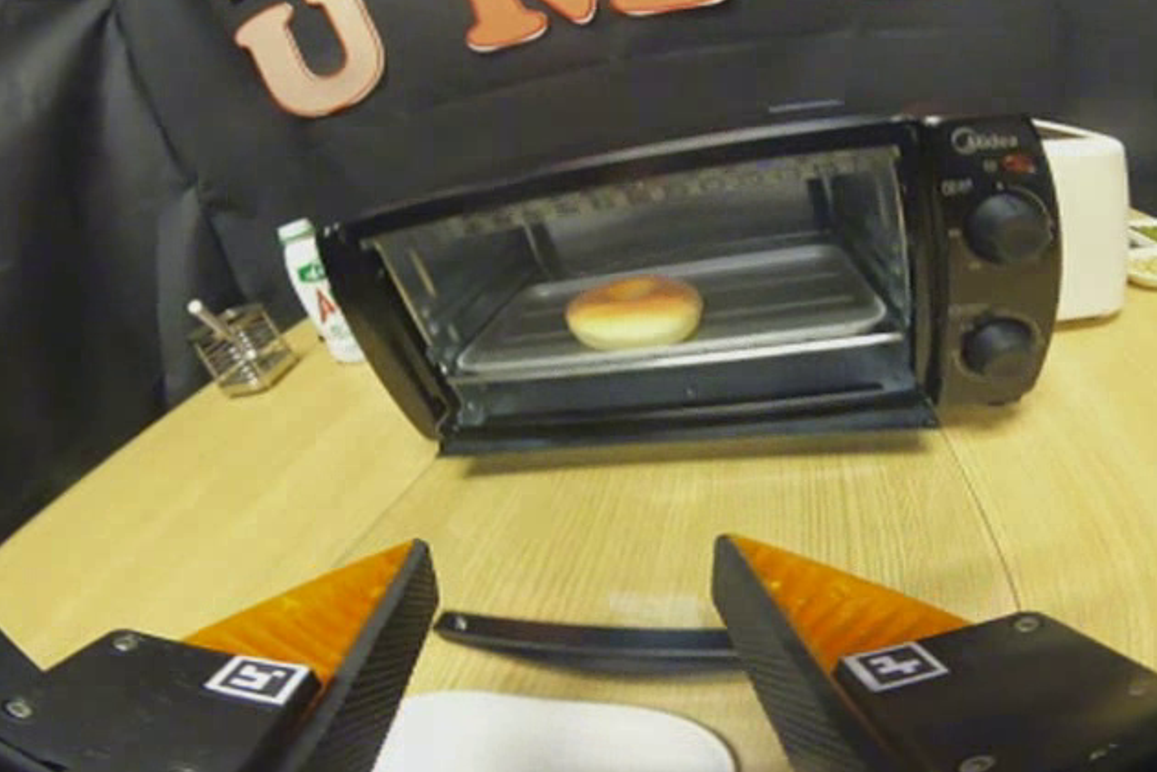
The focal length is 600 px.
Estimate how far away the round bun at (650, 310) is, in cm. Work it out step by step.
Physical size ≈ 8.1 cm
Edge pixels: (564, 317), (701, 307)
Apparent size = √((701 - 564)² + (317 - 307)²) = 137 px
Distance from the camera = focal length · physical size / apparent size = 600 · 8.1 / 137 = 35.5 cm
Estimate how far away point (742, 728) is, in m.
0.166
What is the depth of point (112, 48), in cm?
81.7
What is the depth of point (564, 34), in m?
0.712
